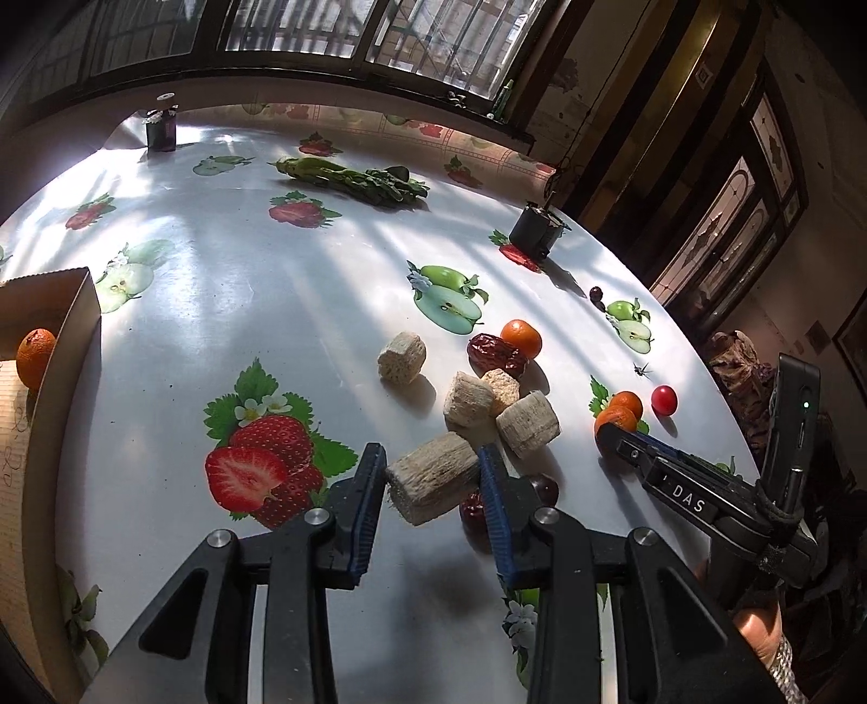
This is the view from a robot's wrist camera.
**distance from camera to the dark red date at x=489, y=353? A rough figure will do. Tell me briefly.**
The camera is 0.22 m from the dark red date at x=489, y=353.

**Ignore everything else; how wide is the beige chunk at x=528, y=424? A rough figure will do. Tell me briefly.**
Looks like 0.03 m.

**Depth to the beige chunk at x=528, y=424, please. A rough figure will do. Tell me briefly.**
The beige chunk at x=528, y=424 sits about 0.18 m away.

